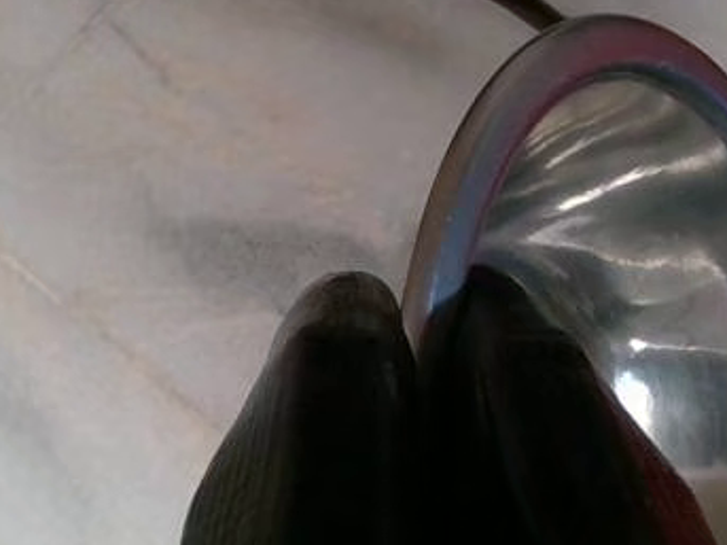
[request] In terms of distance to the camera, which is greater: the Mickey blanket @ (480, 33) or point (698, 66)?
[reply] I don't see any Mickey blanket in this image.
